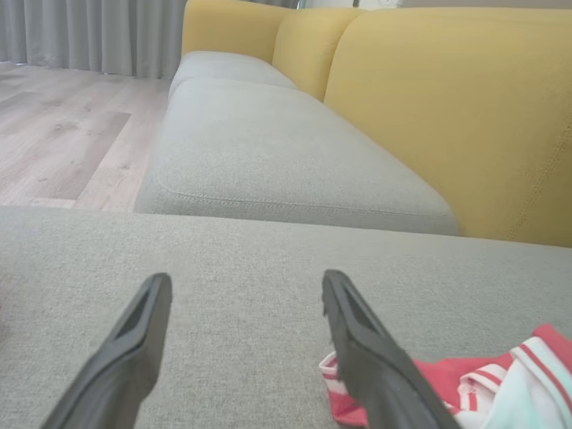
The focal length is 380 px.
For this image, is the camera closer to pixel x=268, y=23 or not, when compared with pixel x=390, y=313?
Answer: no
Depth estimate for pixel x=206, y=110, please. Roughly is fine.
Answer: 95 centimetres
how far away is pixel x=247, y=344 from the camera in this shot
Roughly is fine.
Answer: 26 centimetres
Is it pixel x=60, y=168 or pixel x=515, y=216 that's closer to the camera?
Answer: pixel x=515, y=216
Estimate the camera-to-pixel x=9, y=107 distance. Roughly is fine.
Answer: 200 centimetres
